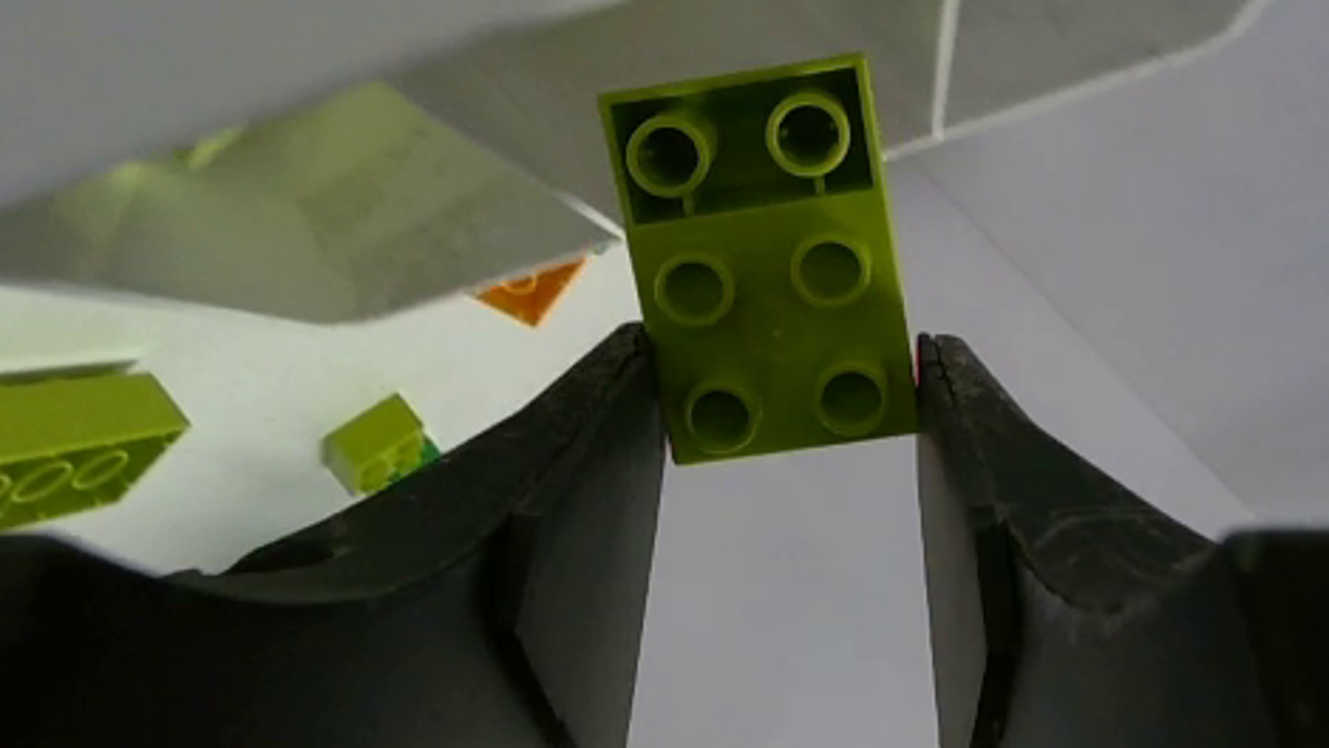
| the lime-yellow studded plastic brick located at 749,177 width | 0.032 m |
